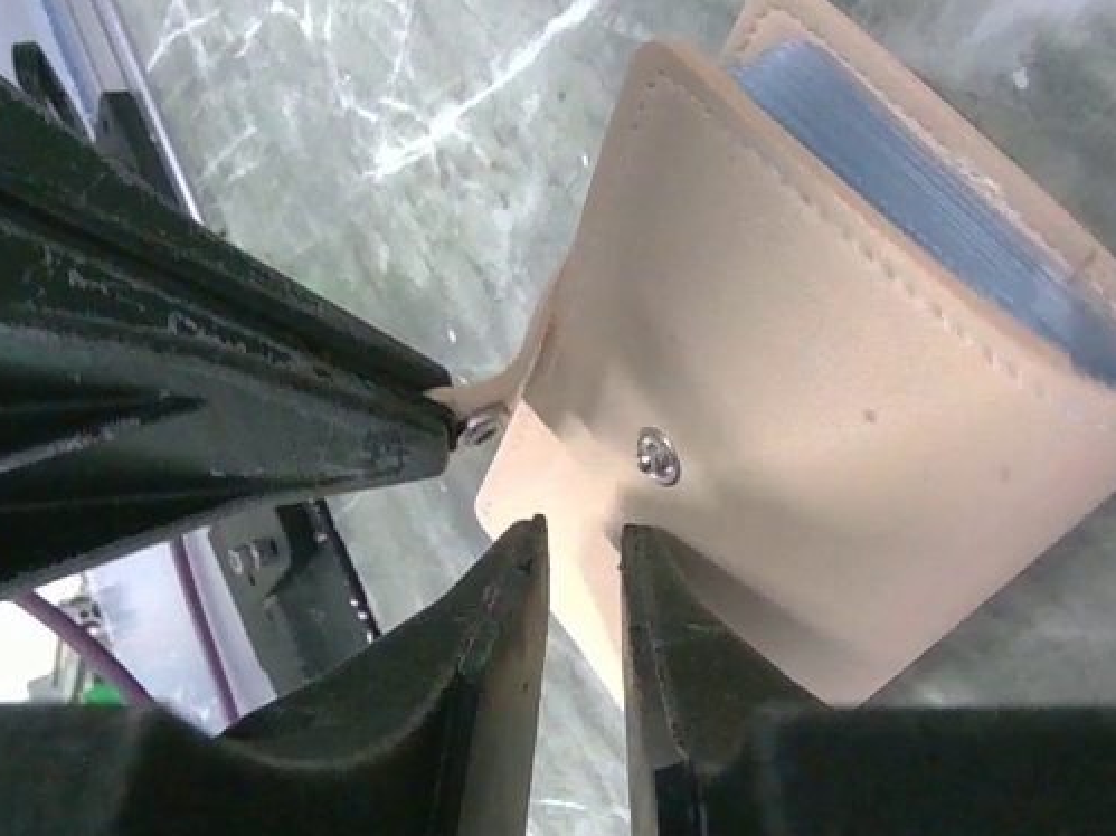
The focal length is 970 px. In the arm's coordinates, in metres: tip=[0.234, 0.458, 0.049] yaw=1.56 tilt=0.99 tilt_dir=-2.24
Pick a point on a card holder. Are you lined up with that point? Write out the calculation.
Card holder: at (842, 325)
Spot straight below the gripper: (600, 535)
Offset right in the picture ≈ 0.044 m
Offset up in the picture ≈ 0.041 m
Picture right, in the arm's axes = (cos(yaw), sin(yaw)) = (cos(1.56), sin(1.56)) = (0.011, 1.000)
Picture up, in the arm's axes = (-sin(yaw), cos(yaw)) = (-1.000, 0.011)
Move = offset right × picture right + offset up × picture up = 0.044 × (0.011, 1.000) + 0.041 × (-1.000, 0.011) = (-0.041, 0.044) m
New position = tip + move = (0.234, 0.458) + (-0.041, 0.044) = (0.193, 0.502) m
Distance to move = √((-0.041)² + 0.044²) = 0.060 m
Lined up (within 0.02 m)? 0.060 ≥ 0.02, so no
